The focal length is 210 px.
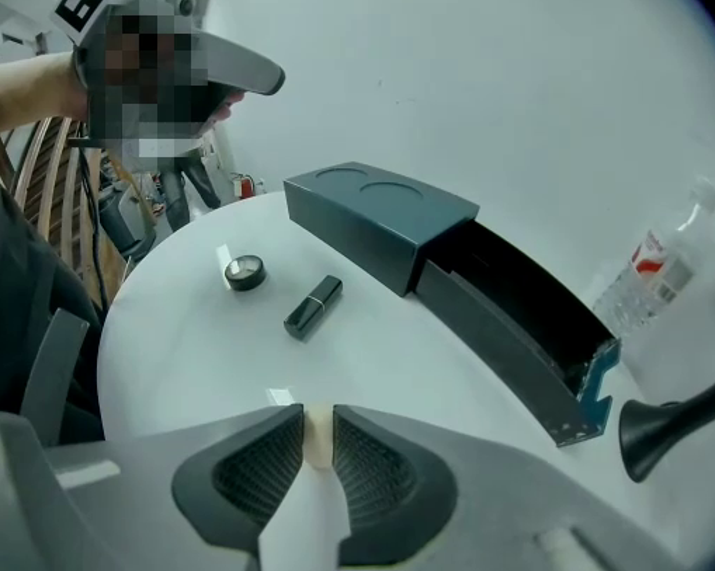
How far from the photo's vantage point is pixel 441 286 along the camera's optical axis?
19.5 cm

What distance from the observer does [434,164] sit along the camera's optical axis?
1.203 ft

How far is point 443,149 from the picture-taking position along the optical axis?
1.113 ft

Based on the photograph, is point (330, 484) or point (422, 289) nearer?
point (330, 484)

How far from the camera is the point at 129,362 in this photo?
13.9 cm

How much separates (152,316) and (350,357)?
0.809 feet

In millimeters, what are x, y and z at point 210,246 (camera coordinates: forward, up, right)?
(291, 69, -236)

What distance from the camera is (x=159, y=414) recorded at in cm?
11.5

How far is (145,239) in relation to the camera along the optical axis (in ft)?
4.768

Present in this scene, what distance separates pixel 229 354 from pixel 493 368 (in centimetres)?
24.4

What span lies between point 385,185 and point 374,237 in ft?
0.370

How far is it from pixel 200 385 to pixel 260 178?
1593mm

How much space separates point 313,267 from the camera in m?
0.260

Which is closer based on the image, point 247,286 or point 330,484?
point 330,484

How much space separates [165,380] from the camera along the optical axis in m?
0.137

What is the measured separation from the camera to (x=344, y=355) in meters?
0.179

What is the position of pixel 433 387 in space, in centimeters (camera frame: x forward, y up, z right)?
(16.3, -8.3, 6.5)

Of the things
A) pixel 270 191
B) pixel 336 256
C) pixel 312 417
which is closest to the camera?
pixel 312 417

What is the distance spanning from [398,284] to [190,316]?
237 millimetres

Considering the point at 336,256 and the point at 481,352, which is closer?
the point at 481,352

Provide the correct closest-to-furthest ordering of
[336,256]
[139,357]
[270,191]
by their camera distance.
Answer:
1. [139,357]
2. [336,256]
3. [270,191]

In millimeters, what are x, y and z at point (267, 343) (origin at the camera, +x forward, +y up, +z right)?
(181, -54, -83)

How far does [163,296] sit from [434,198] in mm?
379
